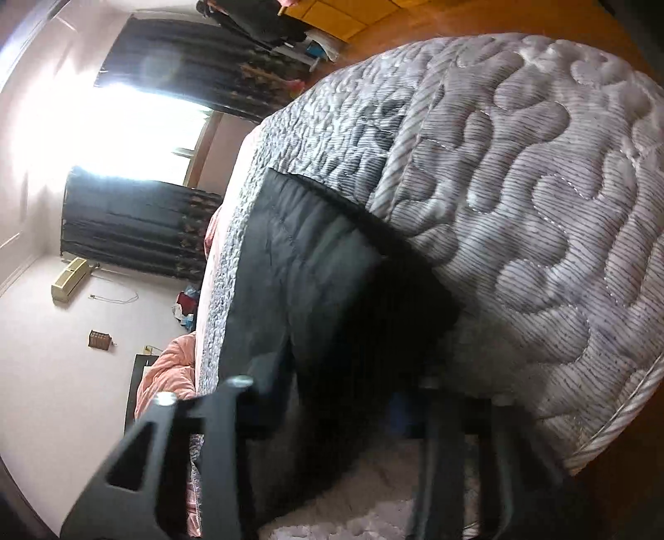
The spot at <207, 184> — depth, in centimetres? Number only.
276.0
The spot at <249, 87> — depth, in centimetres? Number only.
237.6
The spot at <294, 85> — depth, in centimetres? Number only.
248.9
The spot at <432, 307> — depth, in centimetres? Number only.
8.5
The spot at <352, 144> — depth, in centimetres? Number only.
17.1
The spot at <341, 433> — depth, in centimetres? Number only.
11.3
